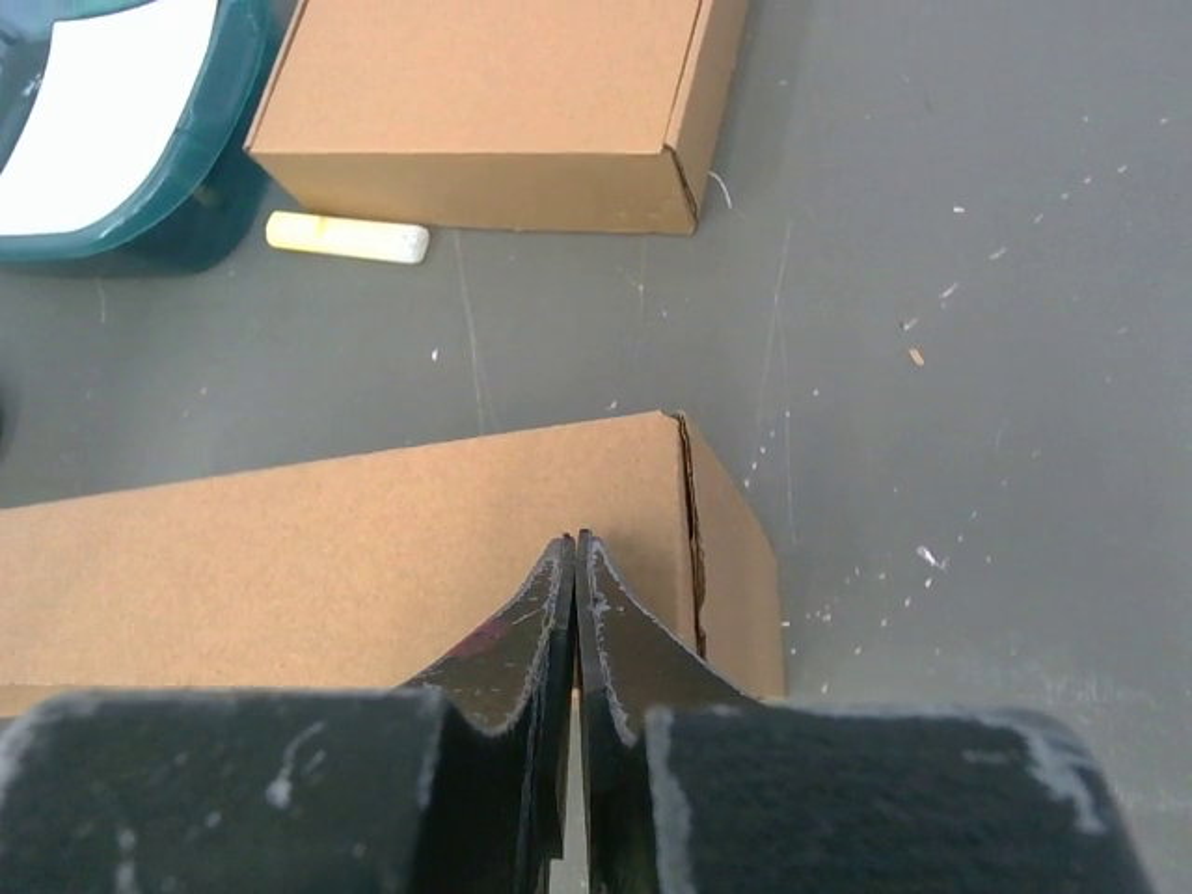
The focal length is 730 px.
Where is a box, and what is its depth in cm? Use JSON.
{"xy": [449, 112], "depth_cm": 37.6}
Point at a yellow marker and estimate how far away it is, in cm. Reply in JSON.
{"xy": [369, 241], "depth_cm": 43.6}
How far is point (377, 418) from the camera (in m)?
0.415
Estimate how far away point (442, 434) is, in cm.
39.8
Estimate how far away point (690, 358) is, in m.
0.363
